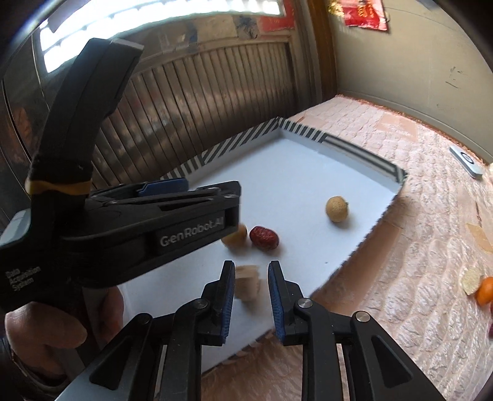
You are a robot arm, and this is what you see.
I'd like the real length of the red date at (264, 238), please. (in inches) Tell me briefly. 1.1 inches end to end.
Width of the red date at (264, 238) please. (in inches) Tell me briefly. Something like 0.7 inches.
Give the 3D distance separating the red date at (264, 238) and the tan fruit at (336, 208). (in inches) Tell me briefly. Somewhere around 2.8 inches.
